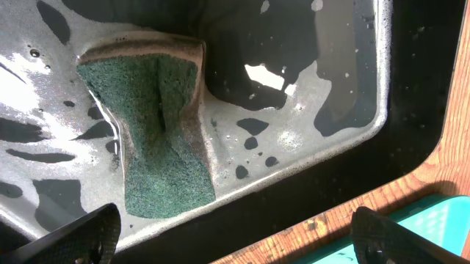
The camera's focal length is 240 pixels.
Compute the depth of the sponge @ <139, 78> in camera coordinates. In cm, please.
9.4 cm from the camera.
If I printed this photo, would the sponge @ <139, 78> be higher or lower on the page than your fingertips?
The sponge @ <139, 78> is higher in the photo.
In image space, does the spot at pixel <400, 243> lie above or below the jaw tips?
The spot at pixel <400, 243> appears below the jaw tips in the photo.
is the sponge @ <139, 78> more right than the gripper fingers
No
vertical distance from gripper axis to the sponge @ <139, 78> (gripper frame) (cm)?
About 5.0 cm up.
